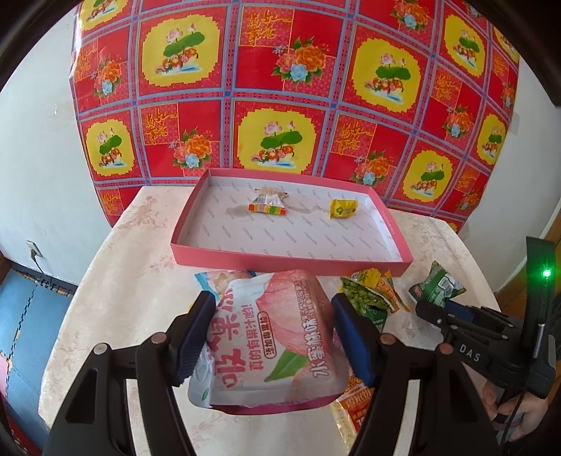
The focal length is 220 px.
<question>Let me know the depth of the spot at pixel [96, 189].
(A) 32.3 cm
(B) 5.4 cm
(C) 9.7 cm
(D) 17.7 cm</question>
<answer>(A)</answer>
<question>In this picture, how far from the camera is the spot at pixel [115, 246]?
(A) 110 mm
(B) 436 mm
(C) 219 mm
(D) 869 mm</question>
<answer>(C)</answer>
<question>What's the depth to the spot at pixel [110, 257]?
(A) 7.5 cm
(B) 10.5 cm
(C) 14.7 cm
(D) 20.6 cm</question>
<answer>(D)</answer>
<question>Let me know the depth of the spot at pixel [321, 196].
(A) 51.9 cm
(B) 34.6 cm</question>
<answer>(B)</answer>
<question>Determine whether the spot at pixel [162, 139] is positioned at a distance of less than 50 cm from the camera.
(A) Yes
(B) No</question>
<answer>(A)</answer>
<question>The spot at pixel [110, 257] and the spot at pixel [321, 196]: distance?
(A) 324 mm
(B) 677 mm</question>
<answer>(A)</answer>
